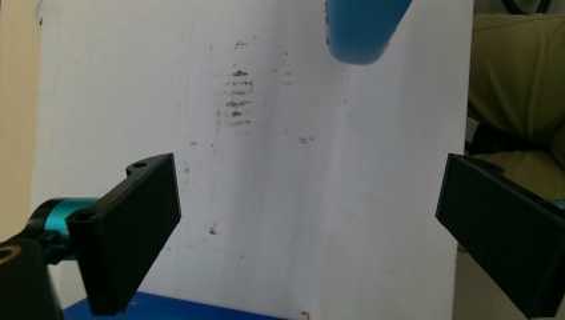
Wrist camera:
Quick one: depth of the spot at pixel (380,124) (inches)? ~12 in
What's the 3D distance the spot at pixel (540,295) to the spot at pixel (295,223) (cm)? ~26 cm
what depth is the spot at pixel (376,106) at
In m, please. ~0.30 m
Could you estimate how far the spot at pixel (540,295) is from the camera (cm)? ~7 cm
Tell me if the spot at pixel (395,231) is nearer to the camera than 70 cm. yep
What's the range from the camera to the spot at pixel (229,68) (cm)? ~33 cm
